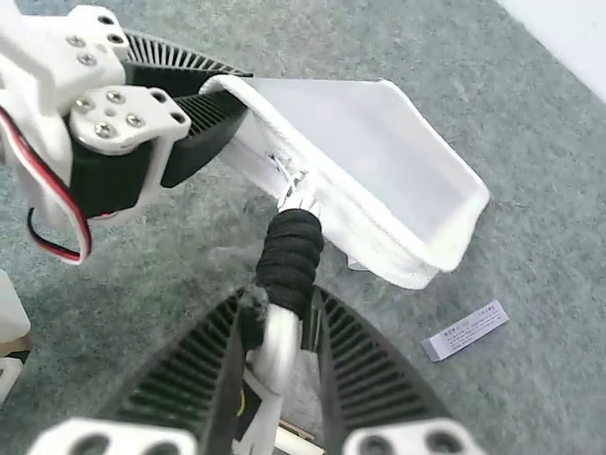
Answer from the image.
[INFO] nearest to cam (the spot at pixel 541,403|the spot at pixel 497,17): The spot at pixel 541,403
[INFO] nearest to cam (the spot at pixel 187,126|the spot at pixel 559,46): The spot at pixel 187,126
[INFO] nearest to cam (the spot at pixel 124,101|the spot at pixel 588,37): The spot at pixel 124,101
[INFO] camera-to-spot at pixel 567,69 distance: 42.1 centimeters
